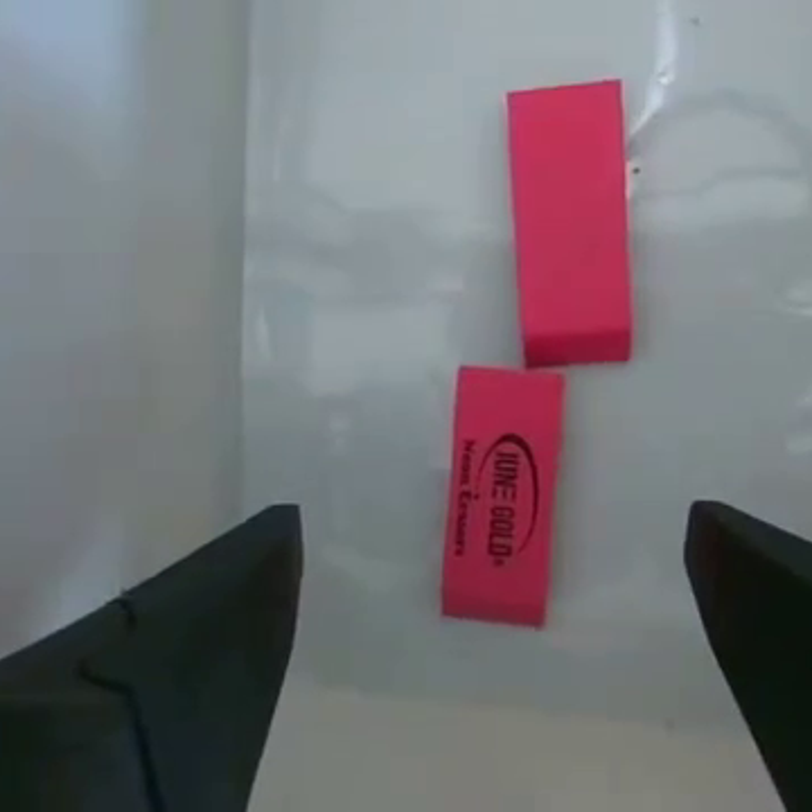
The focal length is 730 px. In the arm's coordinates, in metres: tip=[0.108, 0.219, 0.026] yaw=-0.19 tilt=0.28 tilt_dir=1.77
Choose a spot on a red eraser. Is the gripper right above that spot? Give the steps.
Red eraser: pixel (508, 402)
Spot straight below the gripper: (503, 496)
Error right in the picture ≈ 0.001 m
Error up in the picture ≈ 0.018 m
Picture right, in the arm's axes = (cos(yaw), sin(yaw)) = (cos(-0.19), sin(-0.19)) = (0.982, -0.189)
Picture up, in the arm's axes = (-sin(yaw), cos(yaw)) = (0.189, 0.982)
Move = error right × picture right + error up × picture up = 0.001 × (0.982, -0.189) + 0.018 × (0.189, 0.982) = (0.004, 0.017) m
New position = tip + move = (0.108, 0.219) + (0.004, 0.017) = (0.112, 0.236) m
Length of the move = √(0.004² + 0.017²) = 0.017 m
Lined up (within 0.02 m)? 0.017 < 0.02, so yes
